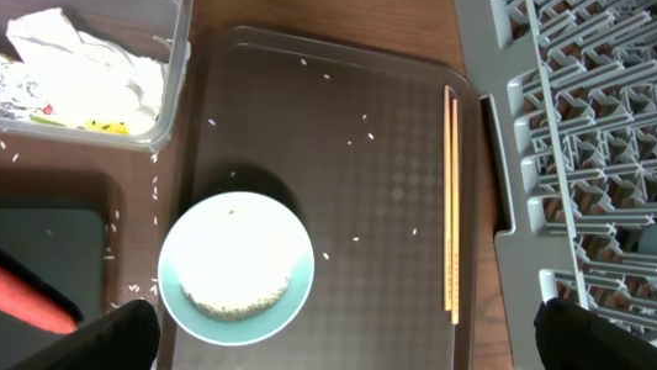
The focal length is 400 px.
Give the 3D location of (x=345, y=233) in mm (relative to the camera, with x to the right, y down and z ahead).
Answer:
(17, 48, 394)

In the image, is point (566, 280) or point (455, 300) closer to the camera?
point (566, 280)

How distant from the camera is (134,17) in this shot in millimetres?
351

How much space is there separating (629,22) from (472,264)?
0.336 metres

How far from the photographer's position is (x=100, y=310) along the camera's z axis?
33.9 cm

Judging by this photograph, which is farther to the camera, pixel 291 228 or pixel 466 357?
pixel 466 357

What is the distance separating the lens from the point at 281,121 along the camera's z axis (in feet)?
1.275

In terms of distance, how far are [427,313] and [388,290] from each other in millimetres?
49

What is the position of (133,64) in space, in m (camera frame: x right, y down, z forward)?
(-0.164, -0.102, 0.343)

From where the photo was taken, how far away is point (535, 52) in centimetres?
35.5

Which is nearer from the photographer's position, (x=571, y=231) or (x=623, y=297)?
(x=571, y=231)

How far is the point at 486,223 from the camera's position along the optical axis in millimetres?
432

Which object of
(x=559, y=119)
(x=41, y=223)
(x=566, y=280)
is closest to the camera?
(x=41, y=223)

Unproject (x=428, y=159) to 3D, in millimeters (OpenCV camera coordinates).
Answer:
(107, -27, 422)

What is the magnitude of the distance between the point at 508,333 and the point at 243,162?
1.108 feet

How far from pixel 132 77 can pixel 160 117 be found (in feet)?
0.181

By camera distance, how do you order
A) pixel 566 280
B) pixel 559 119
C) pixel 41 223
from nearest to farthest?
pixel 41 223, pixel 566 280, pixel 559 119

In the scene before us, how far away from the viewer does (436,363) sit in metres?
0.405

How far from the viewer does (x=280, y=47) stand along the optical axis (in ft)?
1.291

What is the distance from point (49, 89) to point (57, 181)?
3.04 inches

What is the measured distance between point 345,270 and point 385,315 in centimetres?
6.1

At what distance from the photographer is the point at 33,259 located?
0.330 m

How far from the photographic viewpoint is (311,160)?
1.287 ft
